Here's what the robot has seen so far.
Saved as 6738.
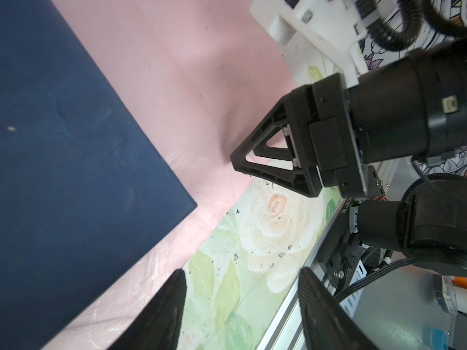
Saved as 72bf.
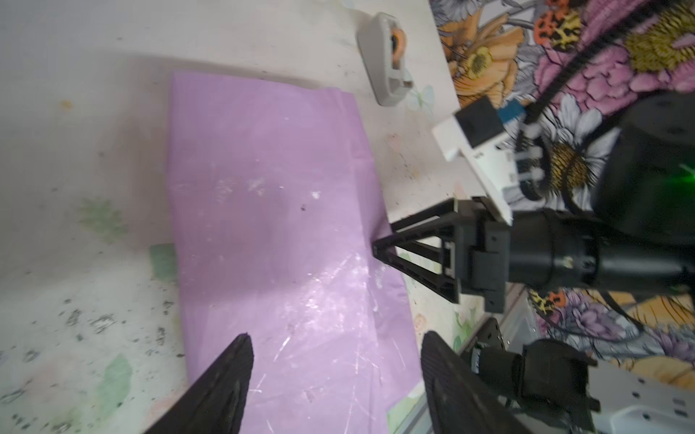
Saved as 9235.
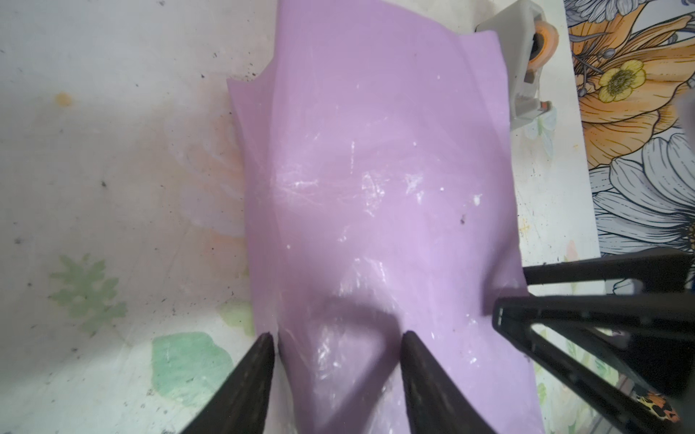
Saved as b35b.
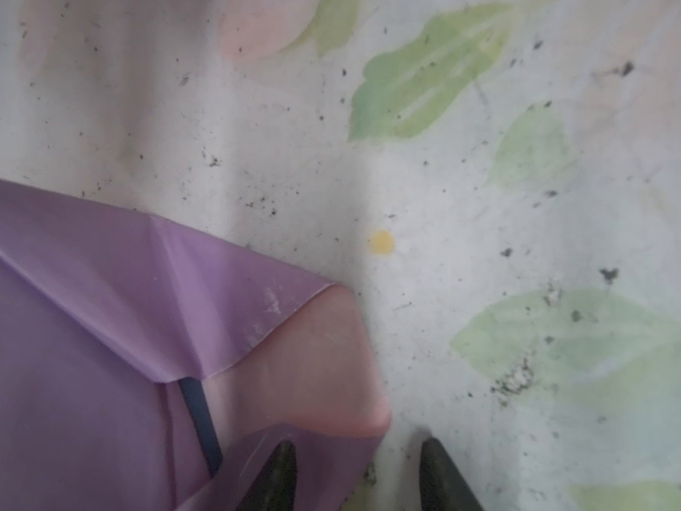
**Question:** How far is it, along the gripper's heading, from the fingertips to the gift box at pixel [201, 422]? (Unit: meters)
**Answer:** 0.022 m.

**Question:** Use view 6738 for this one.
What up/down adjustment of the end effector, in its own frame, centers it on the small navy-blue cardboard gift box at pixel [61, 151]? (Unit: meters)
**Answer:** 0.039 m up.

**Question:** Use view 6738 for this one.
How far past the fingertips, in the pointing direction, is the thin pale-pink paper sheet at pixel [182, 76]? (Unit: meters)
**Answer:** 0.136 m.

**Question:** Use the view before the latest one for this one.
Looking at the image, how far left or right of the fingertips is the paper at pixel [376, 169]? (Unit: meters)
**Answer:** 0.014 m to the right.

